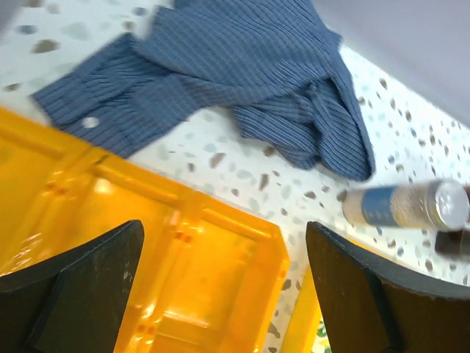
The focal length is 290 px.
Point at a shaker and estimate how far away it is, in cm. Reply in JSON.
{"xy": [404, 207], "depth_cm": 34.7}
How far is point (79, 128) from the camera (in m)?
0.322
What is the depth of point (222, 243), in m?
0.371
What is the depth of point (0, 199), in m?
0.294
